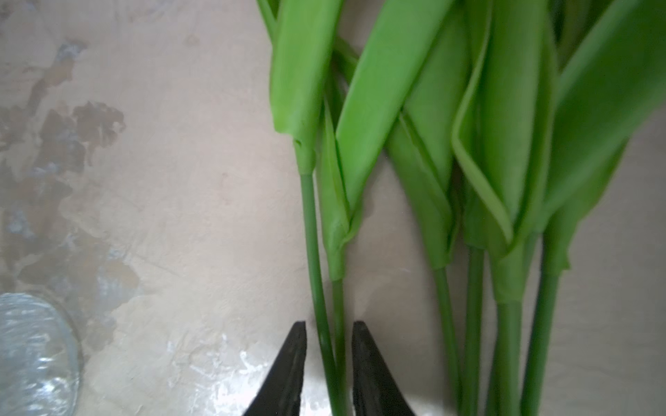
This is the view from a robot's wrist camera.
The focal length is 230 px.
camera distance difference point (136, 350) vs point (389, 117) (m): 0.039
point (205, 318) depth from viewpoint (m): 0.115
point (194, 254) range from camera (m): 0.118
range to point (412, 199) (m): 0.093
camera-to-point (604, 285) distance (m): 0.088
